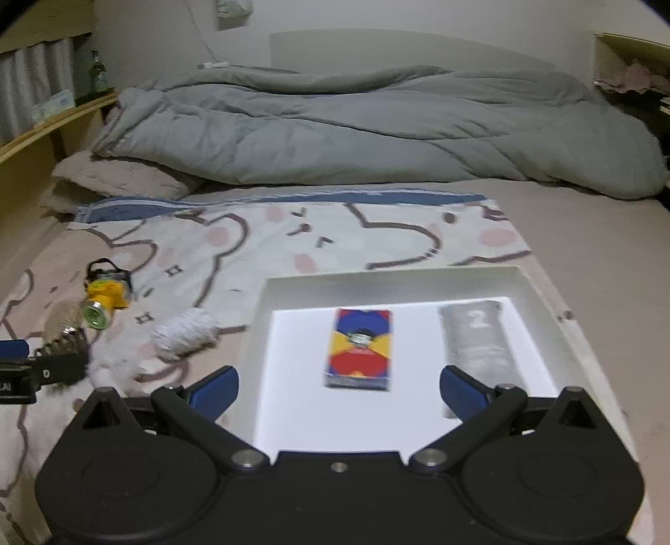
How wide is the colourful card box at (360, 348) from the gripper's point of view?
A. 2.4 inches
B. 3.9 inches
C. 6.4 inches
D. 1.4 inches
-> A
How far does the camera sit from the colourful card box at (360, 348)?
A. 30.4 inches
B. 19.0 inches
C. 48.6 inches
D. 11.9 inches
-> D
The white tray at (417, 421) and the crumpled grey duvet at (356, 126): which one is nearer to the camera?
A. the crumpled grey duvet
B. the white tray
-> B
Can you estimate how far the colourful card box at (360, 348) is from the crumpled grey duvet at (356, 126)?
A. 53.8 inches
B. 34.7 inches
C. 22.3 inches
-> C
